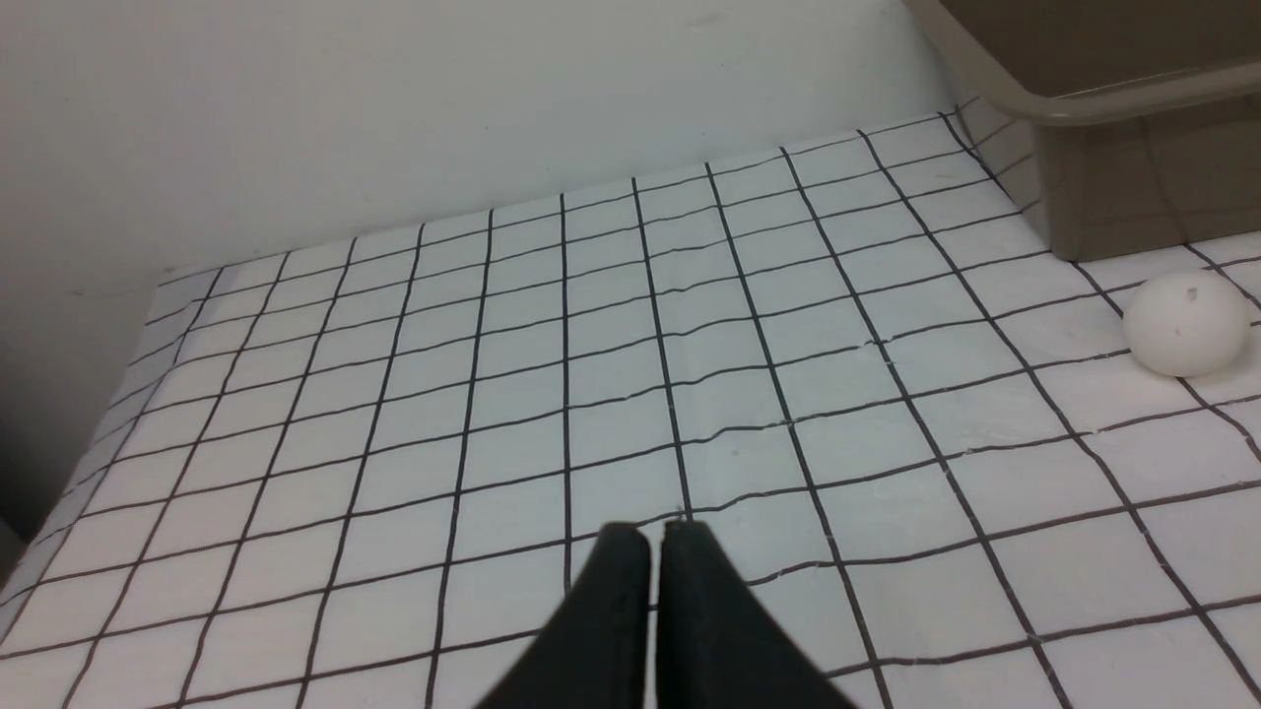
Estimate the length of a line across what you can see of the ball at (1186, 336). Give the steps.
Physical size ≈ 3.9 cm
Edge pixels: (1186, 272), (1186, 376)
Size in the image = 376 - 272 = 104 px
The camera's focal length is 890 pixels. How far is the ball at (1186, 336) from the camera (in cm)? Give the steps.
Distance from the camera = focal length × physical size / size in the image = 890 × 3.9 / 104 = 33.4 cm
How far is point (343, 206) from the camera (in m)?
0.602
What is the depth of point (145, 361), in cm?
53.7
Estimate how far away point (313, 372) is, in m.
0.486
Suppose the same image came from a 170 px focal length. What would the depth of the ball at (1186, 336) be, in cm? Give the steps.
Distance from the camera = focal length × physical size / size in the image = 170 × 3.9 / 104 = 6.4 cm
